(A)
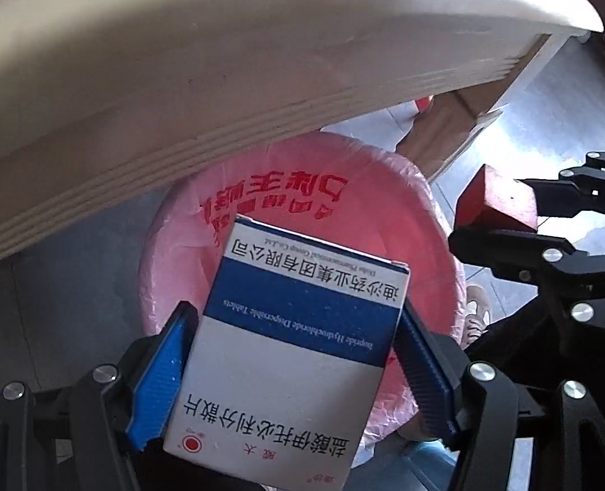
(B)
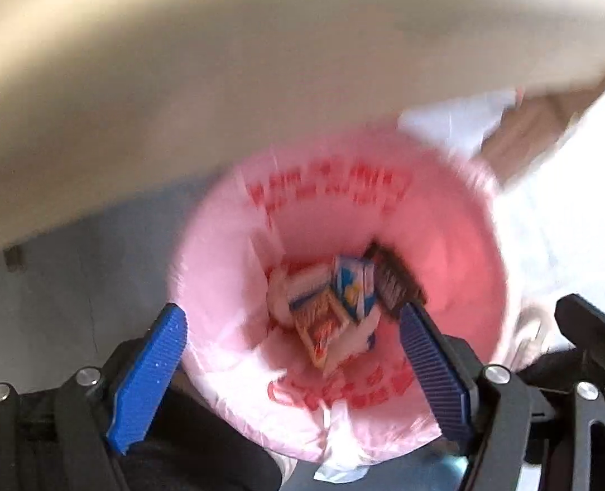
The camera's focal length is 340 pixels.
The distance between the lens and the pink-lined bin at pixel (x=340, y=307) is 40.4cm.
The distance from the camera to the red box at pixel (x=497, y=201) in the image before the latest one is 12.5cm.
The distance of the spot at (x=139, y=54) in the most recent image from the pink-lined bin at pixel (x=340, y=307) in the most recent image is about 36.9cm.
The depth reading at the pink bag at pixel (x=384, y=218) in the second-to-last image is 33.6cm.
